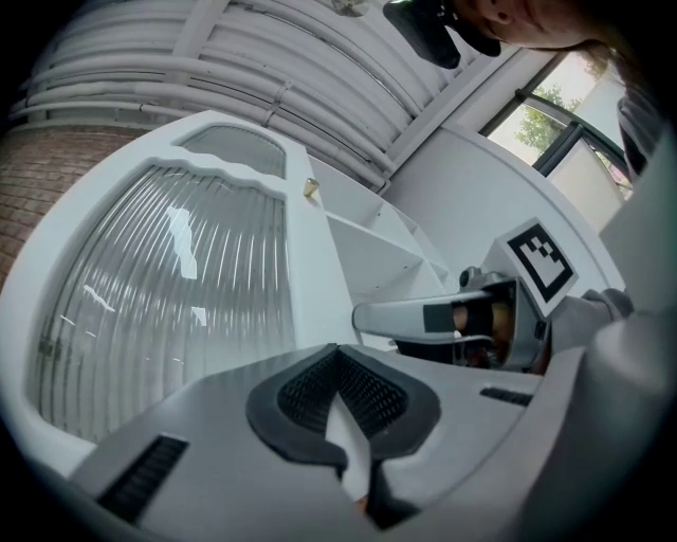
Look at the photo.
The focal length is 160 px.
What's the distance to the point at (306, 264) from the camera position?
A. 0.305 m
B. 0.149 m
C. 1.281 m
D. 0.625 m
B. 0.149 m
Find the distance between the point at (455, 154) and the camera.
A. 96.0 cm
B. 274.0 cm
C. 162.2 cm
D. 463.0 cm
A. 96.0 cm
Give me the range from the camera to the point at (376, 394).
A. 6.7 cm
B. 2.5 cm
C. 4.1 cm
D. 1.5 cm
A. 6.7 cm
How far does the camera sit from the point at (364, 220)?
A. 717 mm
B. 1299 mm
A. 717 mm
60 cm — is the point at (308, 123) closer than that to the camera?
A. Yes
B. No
B. No
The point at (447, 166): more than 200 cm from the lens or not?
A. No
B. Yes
A. No
